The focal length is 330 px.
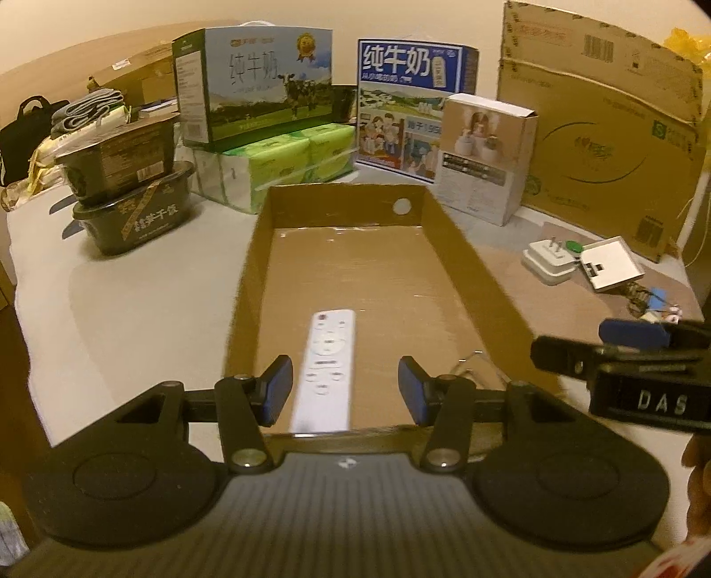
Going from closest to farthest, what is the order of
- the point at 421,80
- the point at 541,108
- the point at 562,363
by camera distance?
the point at 562,363 → the point at 541,108 → the point at 421,80

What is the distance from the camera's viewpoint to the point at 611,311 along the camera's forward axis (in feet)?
1.06

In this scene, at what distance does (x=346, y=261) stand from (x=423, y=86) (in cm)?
37.6

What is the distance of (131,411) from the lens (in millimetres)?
71

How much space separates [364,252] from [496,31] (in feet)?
3.38

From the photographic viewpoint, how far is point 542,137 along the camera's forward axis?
47.0 centimetres

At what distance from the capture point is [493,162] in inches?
17.23

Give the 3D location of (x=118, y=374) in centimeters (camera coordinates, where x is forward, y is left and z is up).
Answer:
(24.3, 20.9, -8.5)

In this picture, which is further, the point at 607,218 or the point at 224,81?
the point at 607,218

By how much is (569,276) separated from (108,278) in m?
0.61

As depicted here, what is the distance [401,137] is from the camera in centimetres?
59.7

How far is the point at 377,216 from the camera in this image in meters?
0.45

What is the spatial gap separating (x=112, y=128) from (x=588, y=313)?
1219mm

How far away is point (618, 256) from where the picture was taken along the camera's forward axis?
362 millimetres

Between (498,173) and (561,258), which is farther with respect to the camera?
(498,173)

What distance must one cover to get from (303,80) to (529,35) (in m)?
0.41

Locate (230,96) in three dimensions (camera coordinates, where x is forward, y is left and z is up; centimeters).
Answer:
(41.7, 17.3, 27.6)

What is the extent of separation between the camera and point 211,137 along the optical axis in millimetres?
432

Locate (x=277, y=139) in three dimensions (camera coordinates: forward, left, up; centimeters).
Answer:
(49.6, 11.3, 23.0)

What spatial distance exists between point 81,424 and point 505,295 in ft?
1.24

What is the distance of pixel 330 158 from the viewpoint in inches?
22.18

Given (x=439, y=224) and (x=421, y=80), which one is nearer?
(x=439, y=224)

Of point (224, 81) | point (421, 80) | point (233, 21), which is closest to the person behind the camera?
point (224, 81)
